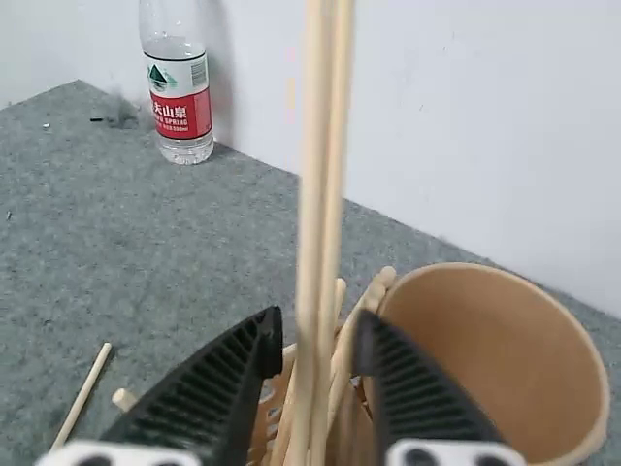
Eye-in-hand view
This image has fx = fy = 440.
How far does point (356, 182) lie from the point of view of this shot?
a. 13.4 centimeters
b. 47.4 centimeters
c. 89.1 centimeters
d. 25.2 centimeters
b.
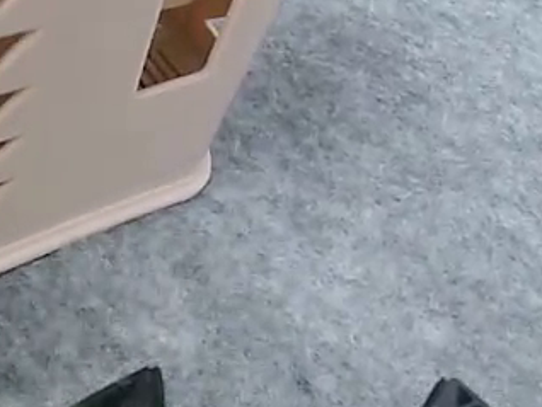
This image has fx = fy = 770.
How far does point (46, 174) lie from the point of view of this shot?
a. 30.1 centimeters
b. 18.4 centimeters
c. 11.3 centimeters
b.
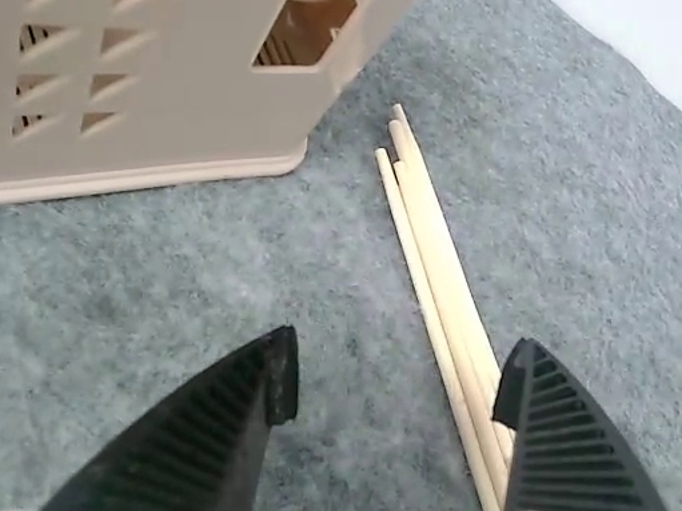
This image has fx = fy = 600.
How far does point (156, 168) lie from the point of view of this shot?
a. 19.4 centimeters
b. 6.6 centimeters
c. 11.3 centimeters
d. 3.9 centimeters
a.
